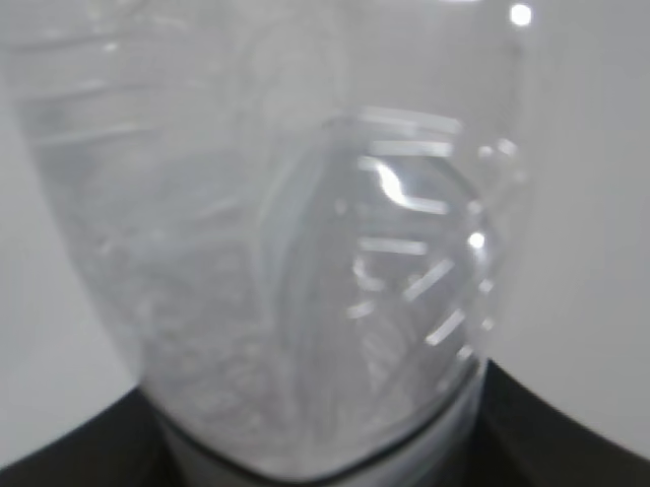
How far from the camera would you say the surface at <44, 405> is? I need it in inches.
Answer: 12.6
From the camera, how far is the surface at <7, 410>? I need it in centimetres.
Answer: 29.1
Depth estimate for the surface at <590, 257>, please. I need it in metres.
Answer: 0.307
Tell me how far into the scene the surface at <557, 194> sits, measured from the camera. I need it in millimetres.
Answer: 321
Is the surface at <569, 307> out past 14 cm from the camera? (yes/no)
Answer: Yes.
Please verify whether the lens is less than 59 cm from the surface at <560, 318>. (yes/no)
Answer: Yes.
